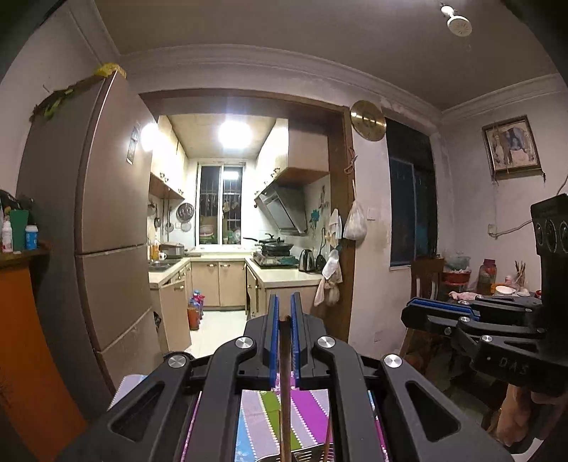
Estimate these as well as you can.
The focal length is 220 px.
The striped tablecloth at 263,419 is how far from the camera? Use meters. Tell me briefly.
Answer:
Roughly 0.40 metres.
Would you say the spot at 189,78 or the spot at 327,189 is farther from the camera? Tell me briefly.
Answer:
The spot at 327,189 is further.
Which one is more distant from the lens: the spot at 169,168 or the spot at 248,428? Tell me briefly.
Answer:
It's the spot at 169,168.
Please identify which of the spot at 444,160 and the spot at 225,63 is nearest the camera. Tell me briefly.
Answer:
the spot at 225,63
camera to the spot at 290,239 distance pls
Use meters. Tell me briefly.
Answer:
Roughly 2.67 metres.
